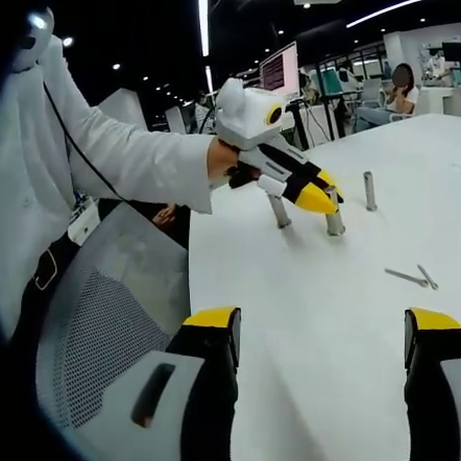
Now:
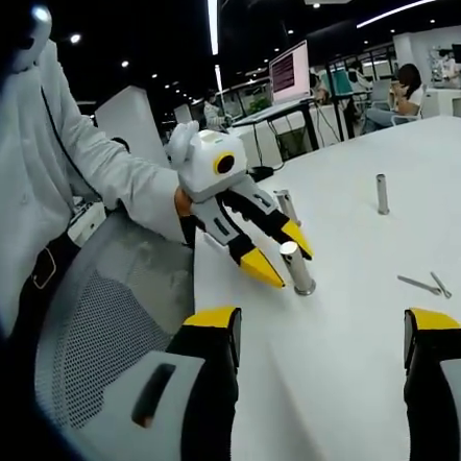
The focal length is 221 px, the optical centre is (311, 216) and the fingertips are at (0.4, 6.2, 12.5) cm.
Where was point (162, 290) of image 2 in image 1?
[158, 291]
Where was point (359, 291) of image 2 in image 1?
[349, 285]
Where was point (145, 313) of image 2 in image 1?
[144, 313]
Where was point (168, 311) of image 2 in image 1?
[165, 312]
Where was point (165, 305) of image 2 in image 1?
[161, 305]
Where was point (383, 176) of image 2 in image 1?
[370, 174]
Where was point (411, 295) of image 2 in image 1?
[398, 288]
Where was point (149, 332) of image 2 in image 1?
[148, 332]
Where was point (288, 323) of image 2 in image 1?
[283, 319]
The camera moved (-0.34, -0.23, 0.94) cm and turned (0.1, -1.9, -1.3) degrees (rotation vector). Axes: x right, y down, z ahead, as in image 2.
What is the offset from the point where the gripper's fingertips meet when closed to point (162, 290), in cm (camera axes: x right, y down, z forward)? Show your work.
In image 1: (158, 291)
Lens distortion: too large to triangulate
Depth ~ 25.9 cm
Right of the camera ~ -22.2 cm
Down from the camera ~ 11.0 cm
Offset = (right, down, depth) - fingertips = (-22.2, 11.0, 25.9) - (0.4, 6.2, 12.5) = (-22.6, 4.8, 13.4) cm
Would the fingertips close on that exact spot? no
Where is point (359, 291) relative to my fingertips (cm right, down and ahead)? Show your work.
In image 1: (349, 285)
Lens distortion: small
With the camera's turn undone = (349, 285) rotated by (-0.1, 1.9, 1.3) degrees = (355, 287)
Shift in x = 355 - 359 = -4 px, too small to triangulate
Depth ~ 22.5 cm
Right of the camera ~ 5.1 cm
Down from the camera ~ 8.1 cm
Offset = (right, down, depth) - fingertips = (5.1, 8.1, 22.5) - (0.4, 6.2, 12.5) = (4.7, 1.9, 10.0) cm
Would the fingertips close on that exact spot? no
